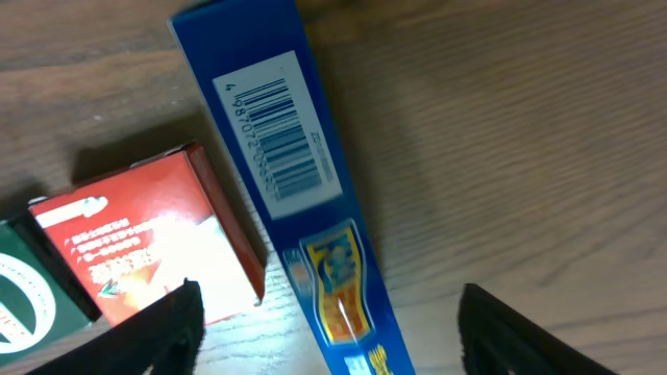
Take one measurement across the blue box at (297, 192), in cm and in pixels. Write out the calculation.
Real size ≈ 4.6 cm
Endpoints: (257, 211), (347, 170)
Apparent size = √((347 − 257)² + (211 − 170)²) = 99 px
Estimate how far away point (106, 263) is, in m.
0.155
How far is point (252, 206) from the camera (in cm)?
18.6
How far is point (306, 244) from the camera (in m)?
0.163
